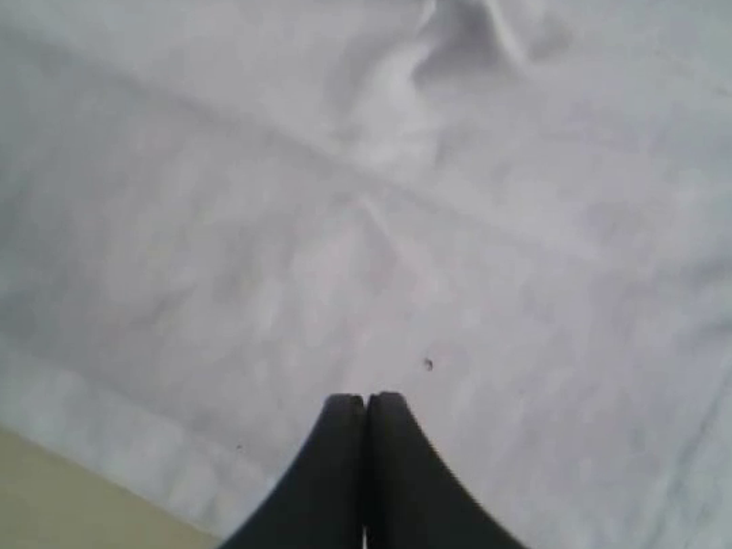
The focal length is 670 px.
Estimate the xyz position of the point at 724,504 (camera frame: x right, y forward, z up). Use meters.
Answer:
(0.099, 0.189, -0.064)

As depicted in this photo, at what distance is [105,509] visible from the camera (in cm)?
21.6

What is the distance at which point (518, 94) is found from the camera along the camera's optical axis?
0.191 m

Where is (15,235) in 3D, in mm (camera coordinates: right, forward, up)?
(-112, 214, 13)

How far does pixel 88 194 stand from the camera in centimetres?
21.0

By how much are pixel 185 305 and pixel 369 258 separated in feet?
0.196

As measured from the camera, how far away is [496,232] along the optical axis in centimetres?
19.4

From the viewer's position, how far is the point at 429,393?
0.200 m

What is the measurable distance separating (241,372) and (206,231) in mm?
45

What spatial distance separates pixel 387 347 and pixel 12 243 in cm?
12.4

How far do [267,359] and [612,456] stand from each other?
0.104 meters

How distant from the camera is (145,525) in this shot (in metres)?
0.214

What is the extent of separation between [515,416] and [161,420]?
10.9 cm

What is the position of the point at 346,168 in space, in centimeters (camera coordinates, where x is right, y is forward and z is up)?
(-0.6, 19.9, 3.2)

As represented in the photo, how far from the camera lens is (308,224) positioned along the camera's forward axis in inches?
7.94

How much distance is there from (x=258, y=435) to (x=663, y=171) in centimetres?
14.1

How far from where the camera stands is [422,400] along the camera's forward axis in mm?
200

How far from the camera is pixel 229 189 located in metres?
0.204
